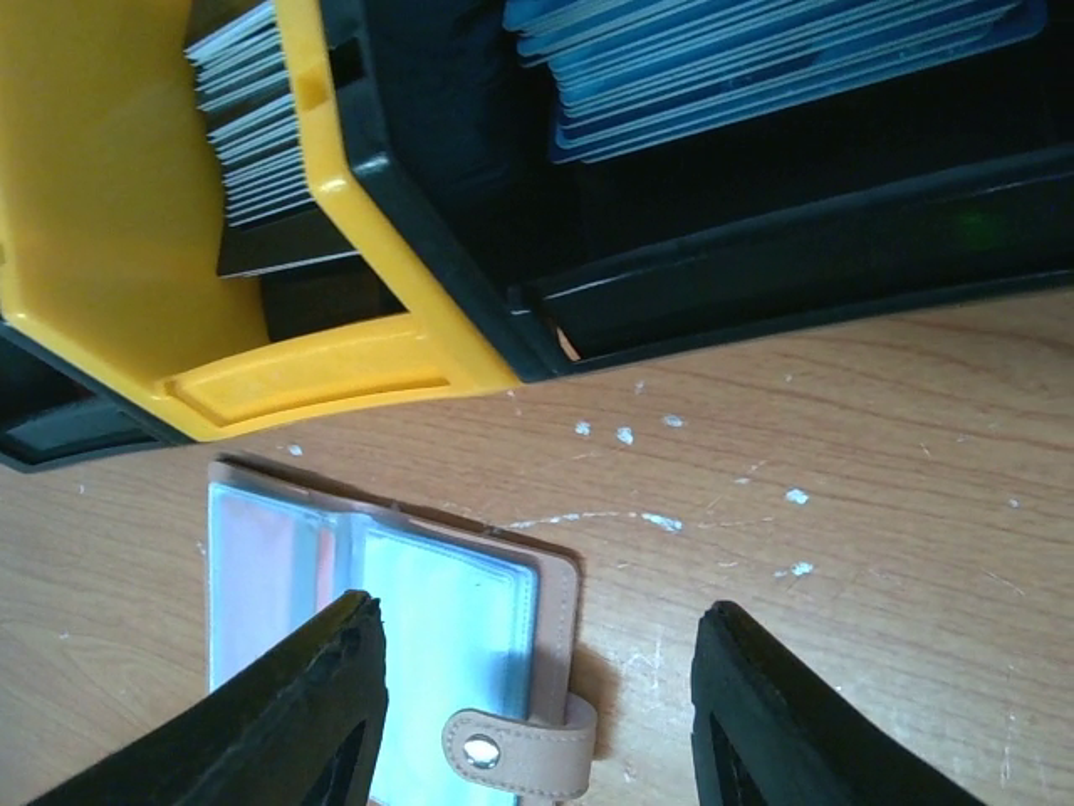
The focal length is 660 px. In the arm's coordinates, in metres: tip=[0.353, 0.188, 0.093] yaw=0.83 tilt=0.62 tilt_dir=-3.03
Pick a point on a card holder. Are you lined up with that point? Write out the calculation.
Card holder: at (527, 751)
Going straight down, the gripper lands at: (701, 501)
Gap right in the picture ≈ -0.039 m
Gap up in the picture ≈ -0.067 m
Picture right, in the arm's axes = (cos(yaw), sin(yaw)) = (cos(0.83), sin(0.83)) = (0.675, 0.738)
Picture up, in the arm's axes = (-sin(yaw), cos(yaw)) = (-0.738, 0.675)
Move = gap right × picture right + gap up × picture up = -0.039 × (0.675, 0.738) + (-0.067) × (-0.738, 0.675) = (0.023, -0.074) m
New position = tip + move = (0.353, 0.188) + (0.023, -0.074) = (0.376, 0.114) m
Length of the move = √(0.023² + (-0.074)²) = 0.077 m
Lined up (within 0.02 m)? 0.077 ≥ 0.02, so no
